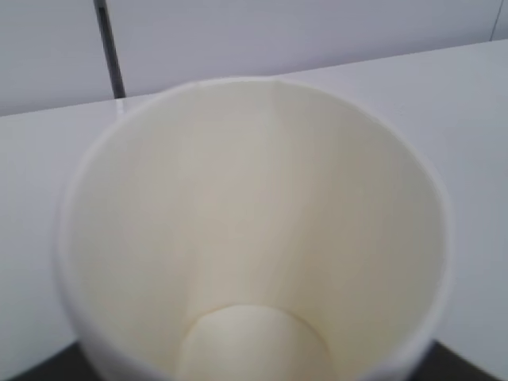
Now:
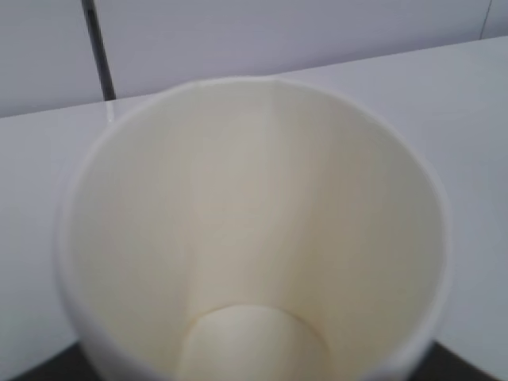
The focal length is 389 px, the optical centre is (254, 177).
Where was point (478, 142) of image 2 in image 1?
[488, 143]
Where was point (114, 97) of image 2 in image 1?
[124, 95]
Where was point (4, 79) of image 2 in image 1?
[15, 76]
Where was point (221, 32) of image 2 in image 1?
[231, 30]
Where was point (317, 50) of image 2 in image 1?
[327, 49]
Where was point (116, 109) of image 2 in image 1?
[125, 107]
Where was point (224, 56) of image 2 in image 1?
[233, 55]
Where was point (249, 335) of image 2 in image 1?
[257, 333]
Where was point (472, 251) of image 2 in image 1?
[482, 253]
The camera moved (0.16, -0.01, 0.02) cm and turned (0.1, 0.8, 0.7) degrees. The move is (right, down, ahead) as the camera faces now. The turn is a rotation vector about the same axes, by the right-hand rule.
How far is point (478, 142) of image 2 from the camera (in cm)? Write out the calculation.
In image 1: (488, 143)
Lens distortion: small
Without the rotation = (488, 143) rotated by (-0.1, -0.8, -0.7) degrees = (480, 141)
Parallax in x = 480 - 478 = 2 px, too small to triangulate
Depth by eye: about 23.3 cm
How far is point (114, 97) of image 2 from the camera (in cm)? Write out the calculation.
In image 1: (124, 95)
Lens distortion: small
Without the rotation = (124, 95) rotated by (-0.1, -0.8, -0.7) degrees = (117, 97)
Parallax in x = 117 - 114 = 3 px, too small to triangulate
Depth by eye: about 28.9 cm
